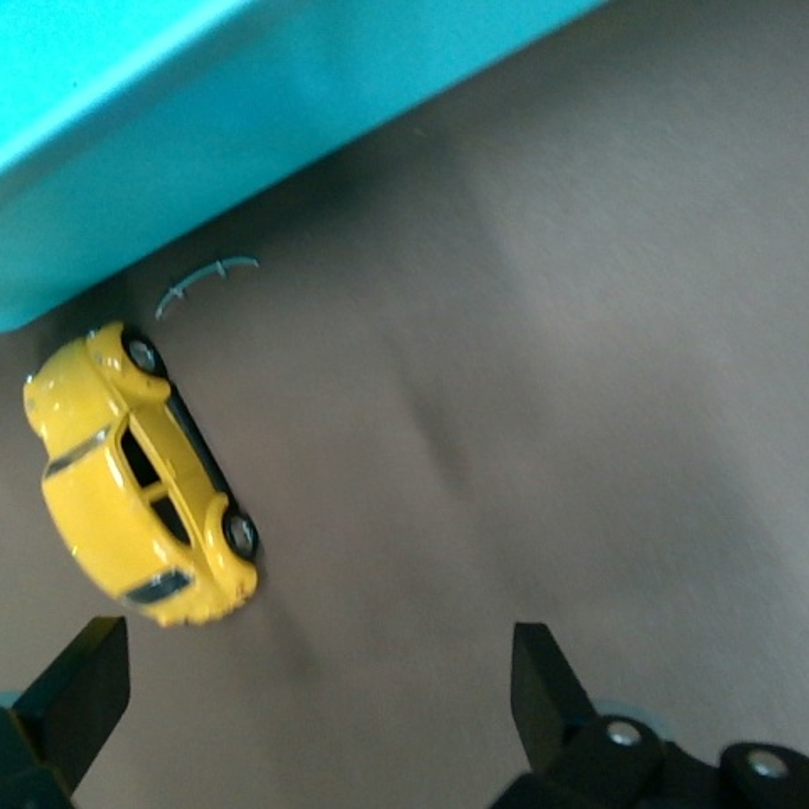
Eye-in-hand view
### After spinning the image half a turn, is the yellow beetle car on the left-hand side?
No

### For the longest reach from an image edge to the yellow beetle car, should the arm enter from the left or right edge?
Right

